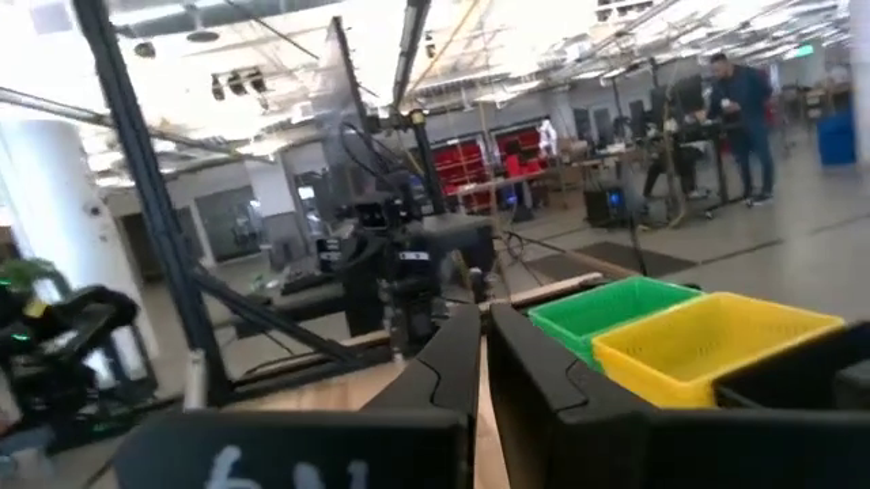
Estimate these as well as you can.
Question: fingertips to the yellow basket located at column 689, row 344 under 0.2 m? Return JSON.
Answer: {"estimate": false}

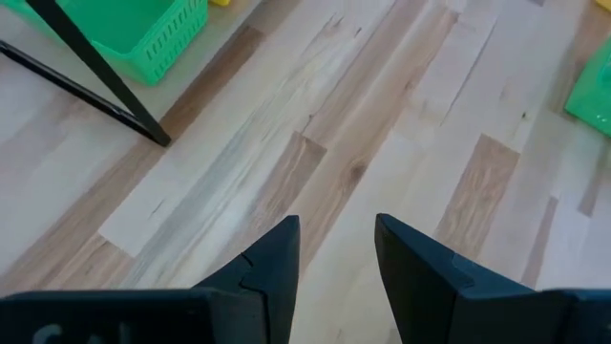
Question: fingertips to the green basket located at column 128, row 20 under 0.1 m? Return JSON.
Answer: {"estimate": false}

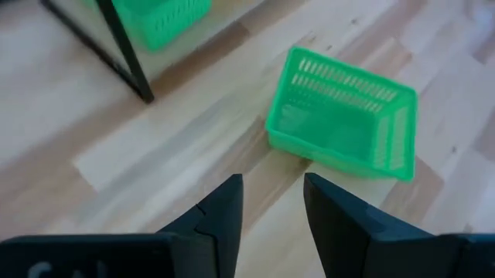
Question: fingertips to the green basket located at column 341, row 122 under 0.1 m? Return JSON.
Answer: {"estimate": false}

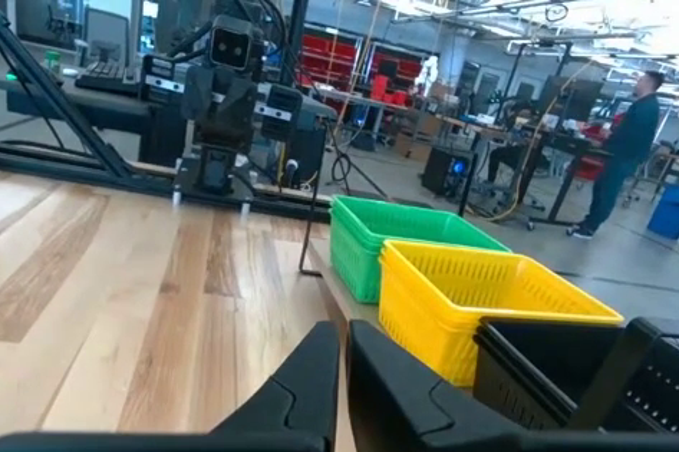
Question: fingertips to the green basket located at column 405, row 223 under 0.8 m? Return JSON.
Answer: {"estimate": true}

